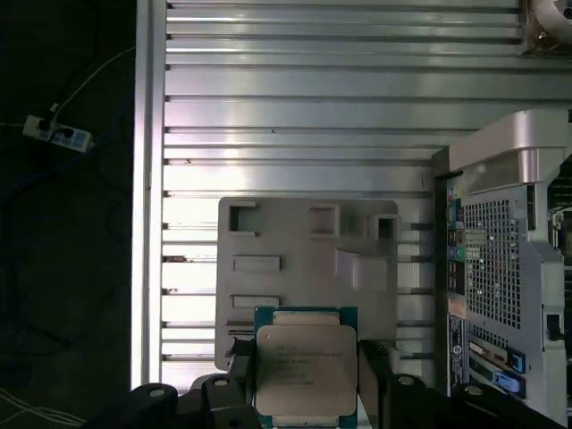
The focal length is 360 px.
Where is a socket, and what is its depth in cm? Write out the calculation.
Location: (80, 140)
Edges: (24, 124), (92, 144)
Span in pixels = sqrt((92 - 24)^2 + (144 - 124)^2) = 71 px
Real span ≈ 24.4 cm
Distance = focal length * real span / span in pixels = 360 * 24.4 / 71 = 123.7 cm
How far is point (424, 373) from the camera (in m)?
0.431
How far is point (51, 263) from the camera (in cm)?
122.3
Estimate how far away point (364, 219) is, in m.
0.430
